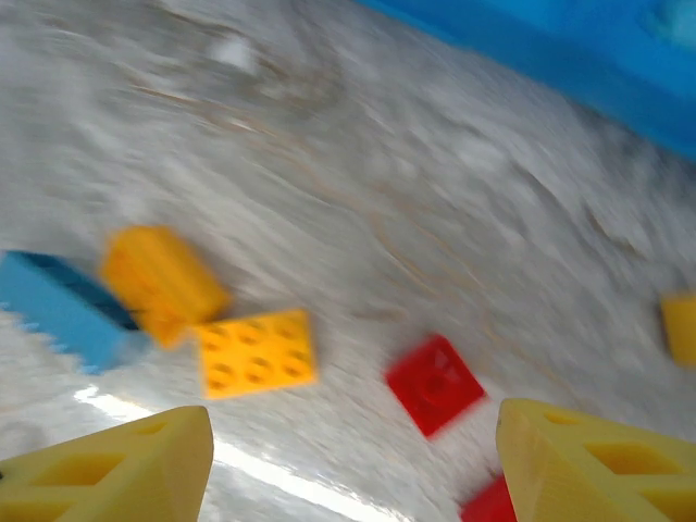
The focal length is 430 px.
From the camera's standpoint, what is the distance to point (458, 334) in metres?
0.199

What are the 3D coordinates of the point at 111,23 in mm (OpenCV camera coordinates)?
(-121, -121, 214)

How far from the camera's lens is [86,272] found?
0.203 meters

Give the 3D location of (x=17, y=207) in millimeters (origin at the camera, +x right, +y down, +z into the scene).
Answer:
(-163, -27, 206)

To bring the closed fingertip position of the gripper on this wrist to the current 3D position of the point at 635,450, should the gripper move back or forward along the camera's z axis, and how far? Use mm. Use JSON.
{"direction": "back", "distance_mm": 23}

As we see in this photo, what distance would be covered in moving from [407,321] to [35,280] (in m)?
0.159

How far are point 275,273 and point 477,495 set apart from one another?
138 mm

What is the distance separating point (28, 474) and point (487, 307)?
6.99 inches

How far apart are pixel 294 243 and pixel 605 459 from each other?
156 mm

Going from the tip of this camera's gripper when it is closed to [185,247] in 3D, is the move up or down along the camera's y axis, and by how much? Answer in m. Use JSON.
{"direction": "up", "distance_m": 0.042}

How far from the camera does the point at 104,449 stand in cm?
7.1

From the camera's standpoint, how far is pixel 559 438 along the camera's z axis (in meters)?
0.071

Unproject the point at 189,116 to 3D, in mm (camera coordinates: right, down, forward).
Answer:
(-79, -72, 209)

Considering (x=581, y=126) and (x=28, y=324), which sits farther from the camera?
(x=581, y=126)

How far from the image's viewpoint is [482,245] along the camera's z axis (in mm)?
202

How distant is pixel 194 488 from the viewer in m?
0.085

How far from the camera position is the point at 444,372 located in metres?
0.176

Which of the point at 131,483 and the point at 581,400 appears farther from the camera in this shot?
the point at 581,400

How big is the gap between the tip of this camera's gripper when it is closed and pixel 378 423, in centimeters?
11.0

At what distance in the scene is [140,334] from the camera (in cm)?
18.2

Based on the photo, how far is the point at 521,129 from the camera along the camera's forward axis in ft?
0.680

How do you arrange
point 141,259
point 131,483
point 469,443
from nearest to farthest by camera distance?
point 131,483, point 141,259, point 469,443

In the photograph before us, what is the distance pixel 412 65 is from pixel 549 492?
195 mm

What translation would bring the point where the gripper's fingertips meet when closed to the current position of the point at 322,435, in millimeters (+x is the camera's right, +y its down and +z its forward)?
(-14, 45, 102)

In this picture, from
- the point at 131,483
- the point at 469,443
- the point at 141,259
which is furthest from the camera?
the point at 469,443

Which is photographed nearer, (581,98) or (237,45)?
(581,98)

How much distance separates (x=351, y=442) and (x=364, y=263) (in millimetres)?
83
